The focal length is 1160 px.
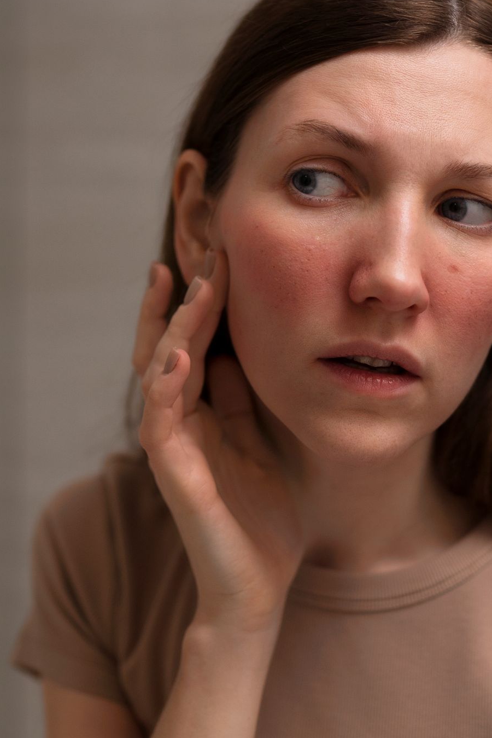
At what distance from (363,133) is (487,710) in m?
0.37

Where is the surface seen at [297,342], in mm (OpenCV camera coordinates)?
(30, -15, 687)

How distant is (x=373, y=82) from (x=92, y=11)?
4.08 feet

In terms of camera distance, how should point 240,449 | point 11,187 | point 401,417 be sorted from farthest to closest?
point 11,187, point 240,449, point 401,417

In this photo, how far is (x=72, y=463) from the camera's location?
6.11 feet

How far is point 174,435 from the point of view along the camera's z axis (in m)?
0.75

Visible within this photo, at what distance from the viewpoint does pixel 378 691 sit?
0.75 meters

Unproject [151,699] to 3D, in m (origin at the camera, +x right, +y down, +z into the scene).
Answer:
(-0.07, 0.23, 0.82)

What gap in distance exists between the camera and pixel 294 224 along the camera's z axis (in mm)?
692

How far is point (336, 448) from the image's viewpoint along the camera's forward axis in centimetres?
68

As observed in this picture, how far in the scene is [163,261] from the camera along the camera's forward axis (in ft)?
2.88

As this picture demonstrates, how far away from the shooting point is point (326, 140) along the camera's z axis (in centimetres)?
69

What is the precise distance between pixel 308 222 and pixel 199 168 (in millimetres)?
141

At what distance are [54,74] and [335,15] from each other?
1.23 meters

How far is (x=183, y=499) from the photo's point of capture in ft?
2.39

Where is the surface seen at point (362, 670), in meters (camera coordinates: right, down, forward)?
(0.08, 0.20, 0.76)

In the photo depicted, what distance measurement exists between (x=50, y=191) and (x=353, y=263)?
1274 mm

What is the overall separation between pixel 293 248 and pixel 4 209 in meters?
1.06

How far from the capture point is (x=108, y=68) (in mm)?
1855

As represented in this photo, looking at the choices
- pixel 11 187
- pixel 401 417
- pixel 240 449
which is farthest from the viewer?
pixel 11 187

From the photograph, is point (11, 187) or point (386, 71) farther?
point (11, 187)

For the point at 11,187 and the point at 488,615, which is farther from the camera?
the point at 11,187

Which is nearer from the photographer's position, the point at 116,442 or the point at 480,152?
the point at 480,152
